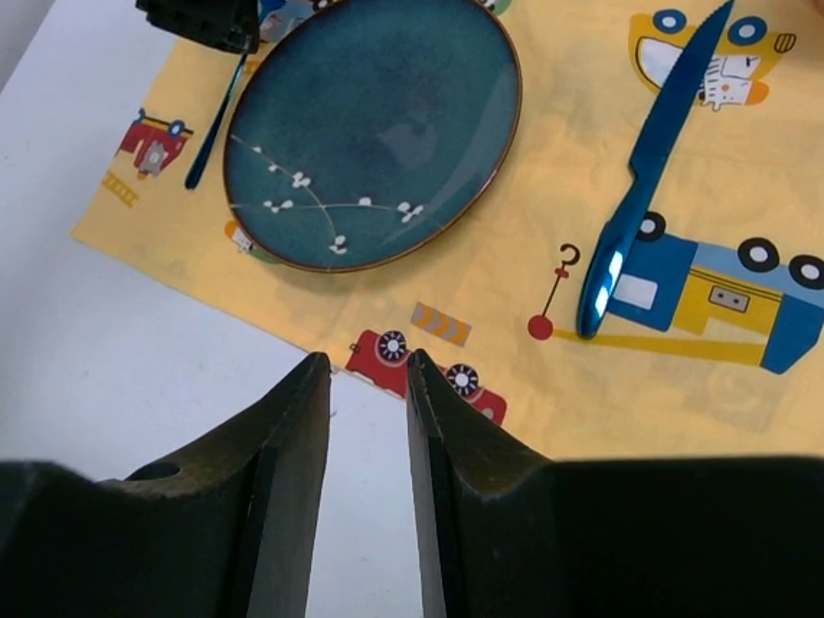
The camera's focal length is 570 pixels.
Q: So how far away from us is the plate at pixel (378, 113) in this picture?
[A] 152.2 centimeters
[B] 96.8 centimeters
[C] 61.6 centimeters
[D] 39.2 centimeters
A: D
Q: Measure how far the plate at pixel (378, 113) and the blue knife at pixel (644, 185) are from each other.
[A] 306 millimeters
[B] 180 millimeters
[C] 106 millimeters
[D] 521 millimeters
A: B
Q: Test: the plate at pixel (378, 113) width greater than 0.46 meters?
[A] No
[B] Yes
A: A
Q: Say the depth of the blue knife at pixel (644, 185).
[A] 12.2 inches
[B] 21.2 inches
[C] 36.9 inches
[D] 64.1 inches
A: A
